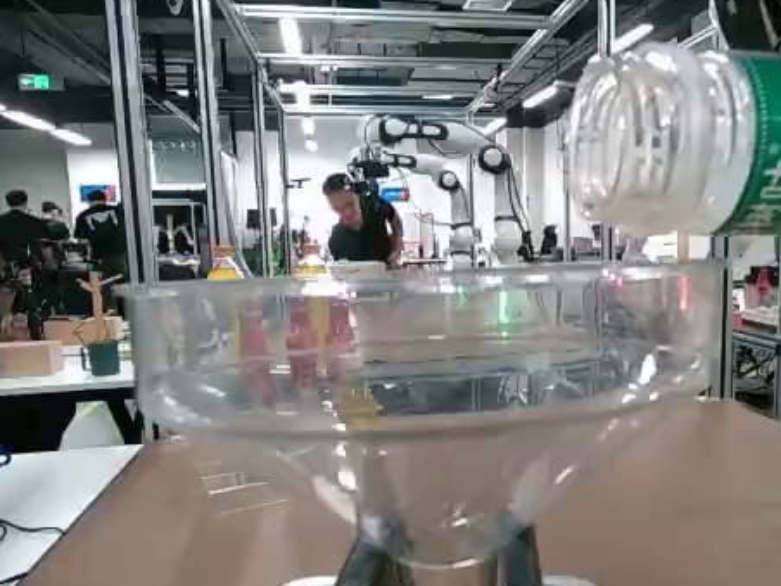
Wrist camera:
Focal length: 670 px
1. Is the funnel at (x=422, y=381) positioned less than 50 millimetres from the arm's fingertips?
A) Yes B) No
B
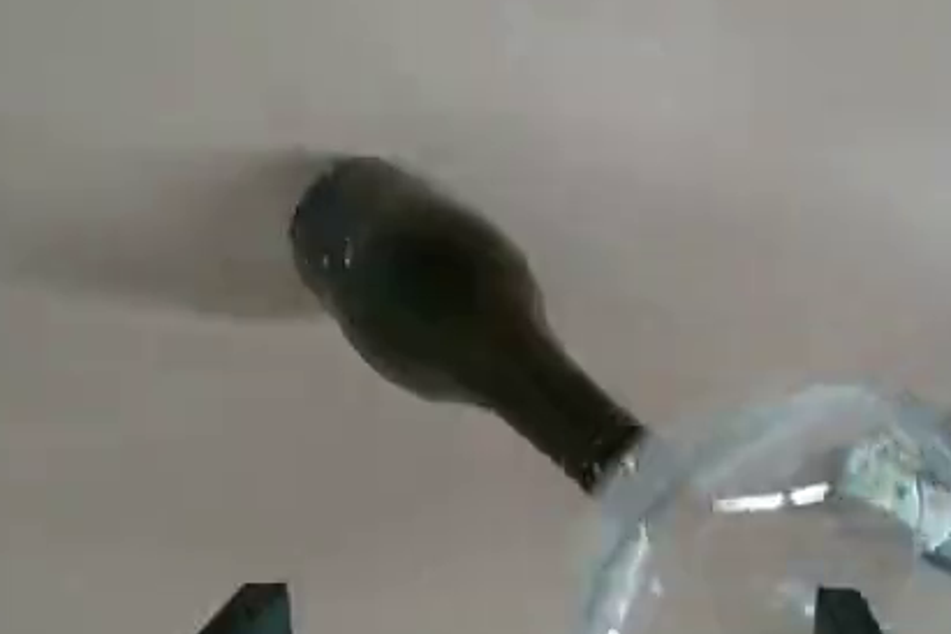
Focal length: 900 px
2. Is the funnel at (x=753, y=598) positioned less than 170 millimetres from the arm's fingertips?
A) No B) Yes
B
